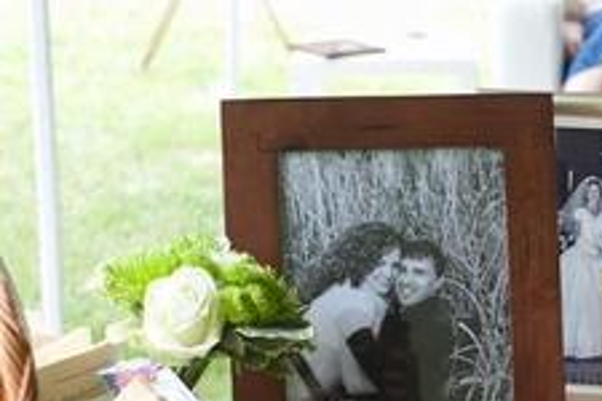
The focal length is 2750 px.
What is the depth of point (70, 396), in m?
2.445
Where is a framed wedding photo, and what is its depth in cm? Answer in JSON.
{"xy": [402, 290], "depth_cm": 237.2}
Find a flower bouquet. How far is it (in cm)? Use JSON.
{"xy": [210, 306], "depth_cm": 219.0}
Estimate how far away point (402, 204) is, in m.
2.357
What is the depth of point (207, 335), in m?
2.199
